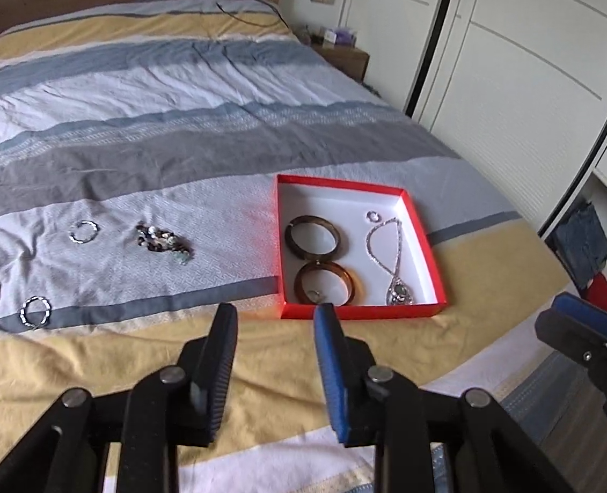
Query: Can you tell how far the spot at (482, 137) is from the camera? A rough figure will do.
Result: 123 cm
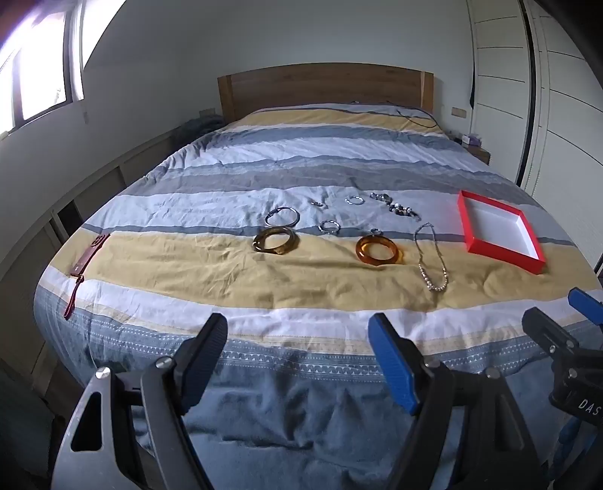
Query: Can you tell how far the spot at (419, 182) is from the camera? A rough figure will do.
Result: 58 cm
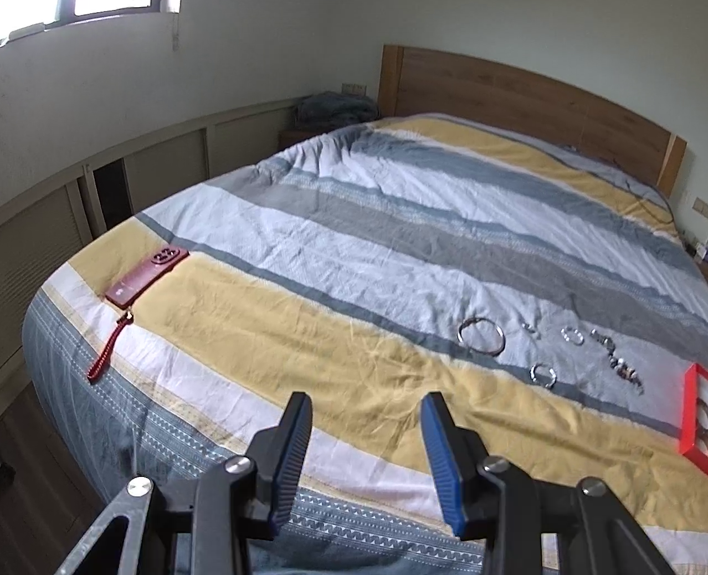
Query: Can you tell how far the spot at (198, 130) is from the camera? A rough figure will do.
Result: 135 cm
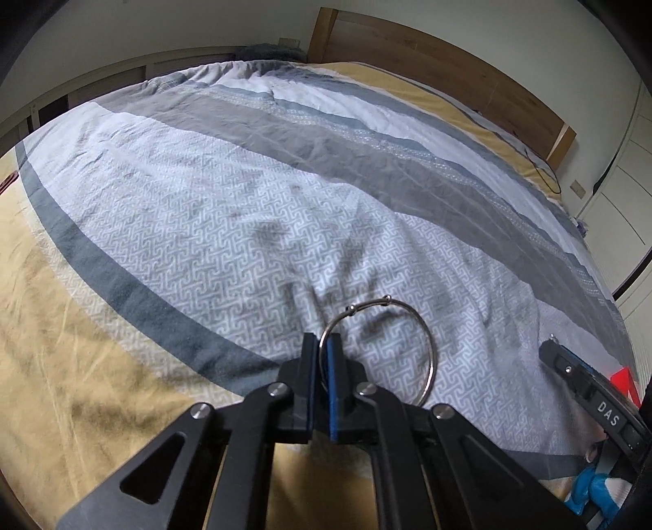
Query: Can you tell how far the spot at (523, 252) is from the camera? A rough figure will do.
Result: 25 cm
